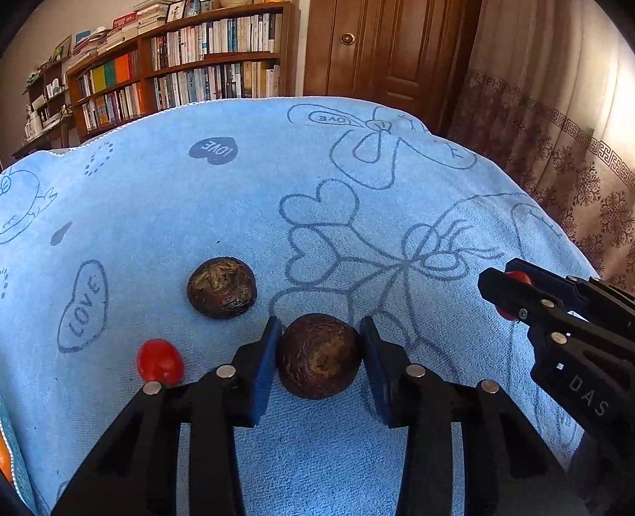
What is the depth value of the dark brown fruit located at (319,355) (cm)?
It's about 10.0 centimeters away.
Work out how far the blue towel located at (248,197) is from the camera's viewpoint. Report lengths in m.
Looks like 0.213 meters.
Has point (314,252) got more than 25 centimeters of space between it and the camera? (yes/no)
no
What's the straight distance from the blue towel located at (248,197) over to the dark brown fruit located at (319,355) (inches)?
Straight line: 6.3 inches.
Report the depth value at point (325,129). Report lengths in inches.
Estimated at 12.9 inches.
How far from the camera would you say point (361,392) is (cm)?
It's roughly 11.9 centimeters from the lens.
